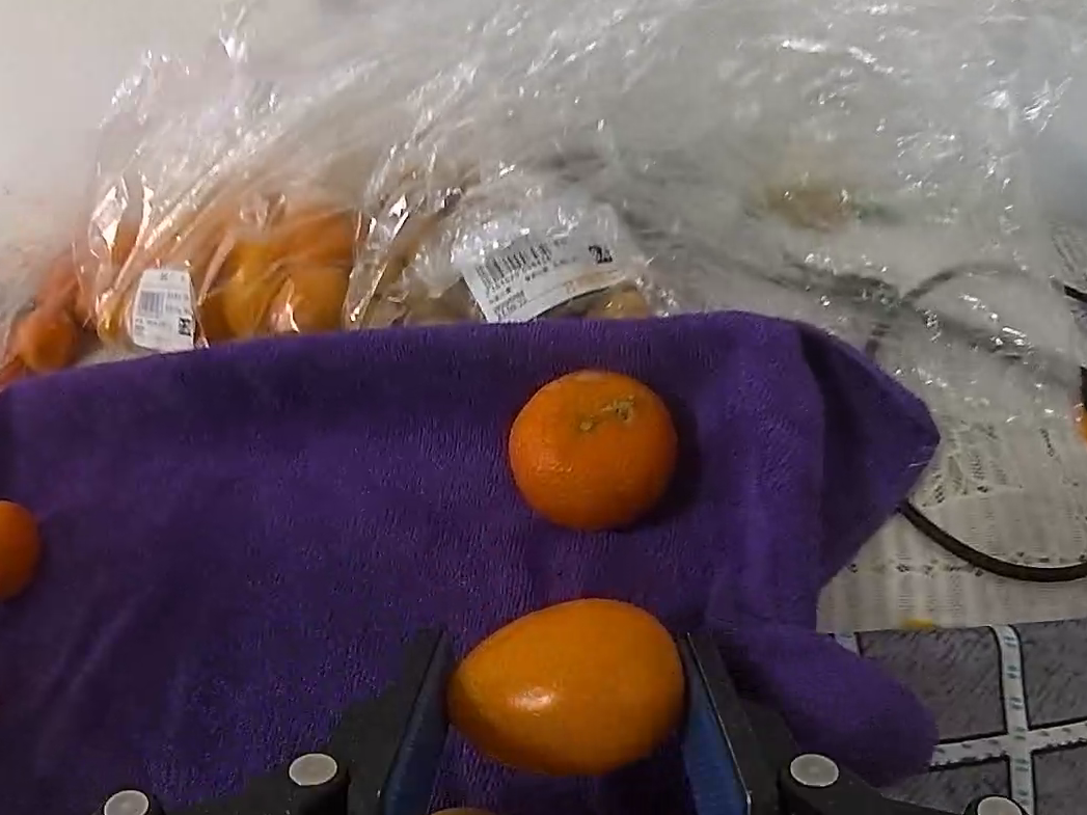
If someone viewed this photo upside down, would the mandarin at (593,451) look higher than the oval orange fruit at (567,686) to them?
no

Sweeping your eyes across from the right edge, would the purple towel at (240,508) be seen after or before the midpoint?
after

